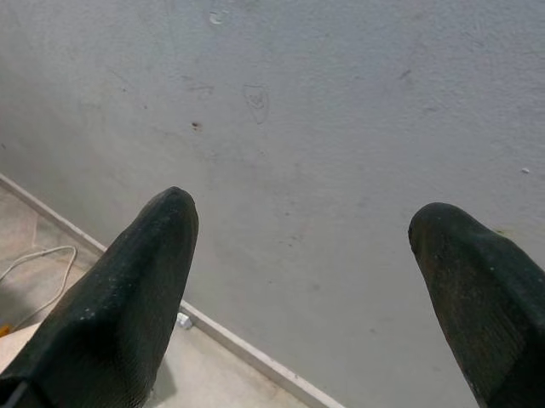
Comparing how far point (2, 351) and point (85, 57) are from the camera, the farther is point (2, 351).
Looking at point (374, 83) and point (194, 137), the camera sits closer to point (374, 83).
From where the picture was taken, point (445, 144) is about two hundred sixty-two millimetres away.
The distance between the lens and point (522, 35) is two hundred one millimetres.
Point (382, 338) appears at a camera distance of four hundred fifty-eight millimetres.
Between point (382, 338) and point (374, 83), the distance is three hundred forty-three millimetres.
